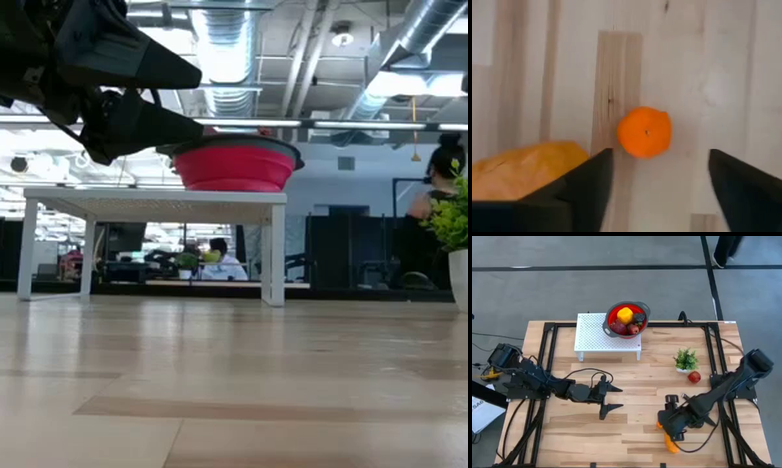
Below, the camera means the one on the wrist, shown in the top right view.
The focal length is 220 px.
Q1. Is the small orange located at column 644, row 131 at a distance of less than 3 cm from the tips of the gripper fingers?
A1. No

